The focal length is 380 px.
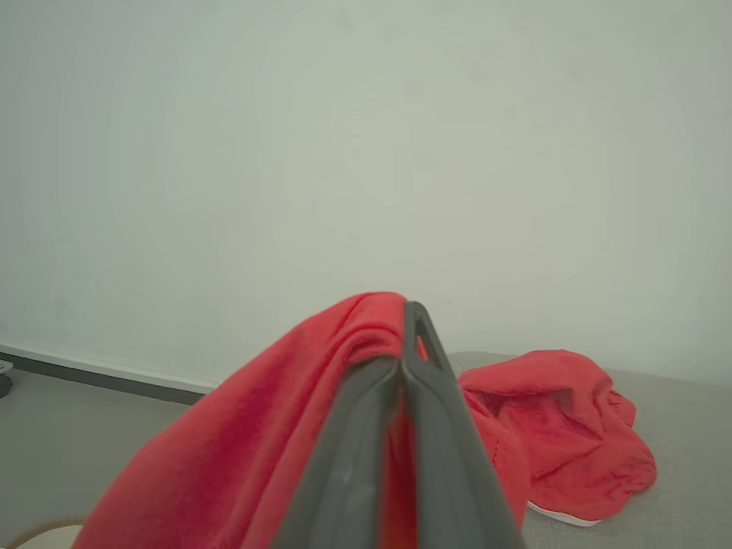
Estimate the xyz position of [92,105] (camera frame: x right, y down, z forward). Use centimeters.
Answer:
(-47.0, -29.1, 69.7)

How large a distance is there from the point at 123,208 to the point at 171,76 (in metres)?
0.255

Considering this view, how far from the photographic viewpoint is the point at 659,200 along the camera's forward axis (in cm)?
54.7

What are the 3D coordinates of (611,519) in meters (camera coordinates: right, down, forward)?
(0.206, 0.207, 0.266)

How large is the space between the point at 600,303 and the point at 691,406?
0.241 meters

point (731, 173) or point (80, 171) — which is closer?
point (731, 173)

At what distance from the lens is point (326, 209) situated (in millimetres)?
670

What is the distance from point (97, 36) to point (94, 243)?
14.16 inches

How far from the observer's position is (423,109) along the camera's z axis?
0.591 m

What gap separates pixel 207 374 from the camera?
81.9cm

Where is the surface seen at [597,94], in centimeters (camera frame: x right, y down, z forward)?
(34.9, -27.5, 52.8)

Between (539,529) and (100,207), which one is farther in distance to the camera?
(100,207)

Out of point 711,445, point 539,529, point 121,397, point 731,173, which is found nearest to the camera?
point 539,529

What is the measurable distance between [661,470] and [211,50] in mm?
830

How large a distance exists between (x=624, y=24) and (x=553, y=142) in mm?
182

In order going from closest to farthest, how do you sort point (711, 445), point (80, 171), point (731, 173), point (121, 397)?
point (711, 445), point (731, 173), point (80, 171), point (121, 397)

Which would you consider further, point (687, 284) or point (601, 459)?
point (687, 284)

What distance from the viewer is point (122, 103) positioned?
0.687 metres

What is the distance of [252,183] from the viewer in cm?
68.3

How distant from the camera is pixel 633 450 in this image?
0.282m

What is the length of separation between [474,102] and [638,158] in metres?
0.275

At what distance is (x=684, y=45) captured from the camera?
1.581 ft

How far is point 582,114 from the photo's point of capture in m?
0.541
